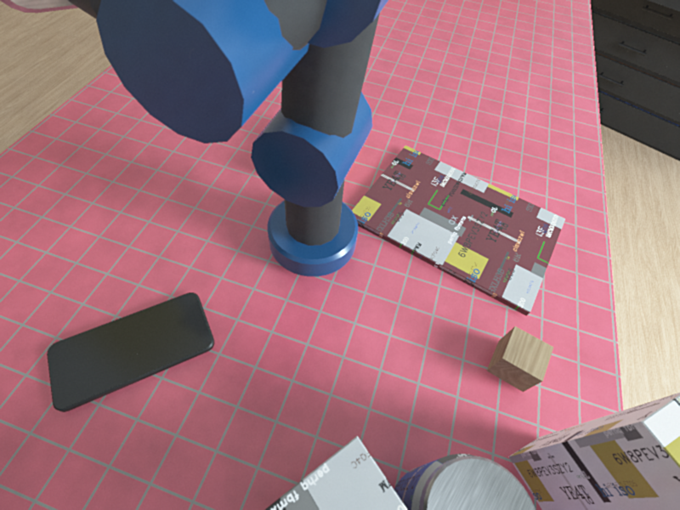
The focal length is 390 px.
Question: Q: distance between the cube at (520,359) and the phone at (127,350), in cm?
Answer: 38.2

Question: Estimate how far from the lens the phone at (127,350) is. Measure in cm.
Answer: 37.9

Question: Quick one: depth of the book at (462,227), in cm?
Answer: 49.4

Question: Depth ordering question: the point at (357,448) in front of the point at (100,423) relative to the camera?
Answer: Yes

Question: Judging by depth only, is the cube at (520,359) nearer to the viewer than the point at (556,150)?
Answer: Yes

Question: Give the depth of the point at (125,30) relative to the camera. Measure in cm.
Answer: 18.3

